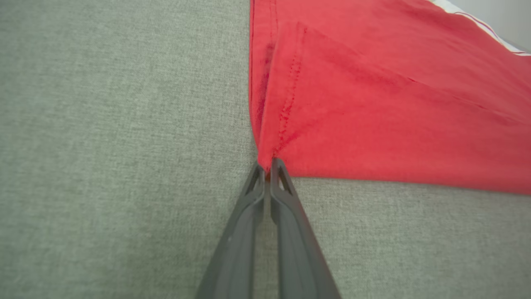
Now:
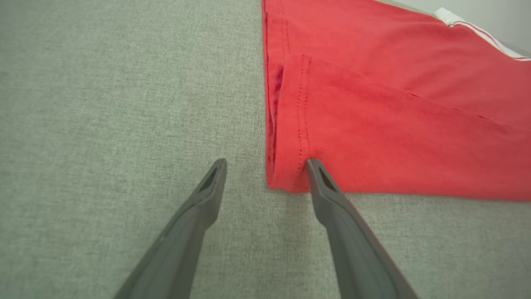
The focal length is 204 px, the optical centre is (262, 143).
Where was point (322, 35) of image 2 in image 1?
[314, 20]
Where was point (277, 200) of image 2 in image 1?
hidden
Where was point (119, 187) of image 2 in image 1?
[73, 188]
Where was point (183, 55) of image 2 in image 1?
[157, 37]
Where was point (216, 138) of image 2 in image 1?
[189, 132]
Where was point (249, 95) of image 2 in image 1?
[229, 84]
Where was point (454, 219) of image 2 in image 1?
[452, 222]
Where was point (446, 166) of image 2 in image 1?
[445, 164]
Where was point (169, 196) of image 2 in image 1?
[131, 198]
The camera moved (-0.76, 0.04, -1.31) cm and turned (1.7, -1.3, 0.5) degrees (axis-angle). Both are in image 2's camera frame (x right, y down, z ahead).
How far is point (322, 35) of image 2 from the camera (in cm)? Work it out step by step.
In image 1: (314, 20)
Lens distortion: small
Without the rotation = (314, 20) rotated by (-1.7, 1.3, -0.5) degrees = (317, 27)
Disparity in y = 27 - 35 = -8 px, too small to triangulate
Depth by eye ≈ 17.6 cm
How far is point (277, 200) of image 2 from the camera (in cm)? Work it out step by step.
In image 1: hidden, so can't triangulate
Depth by eye ≈ 10.5 cm
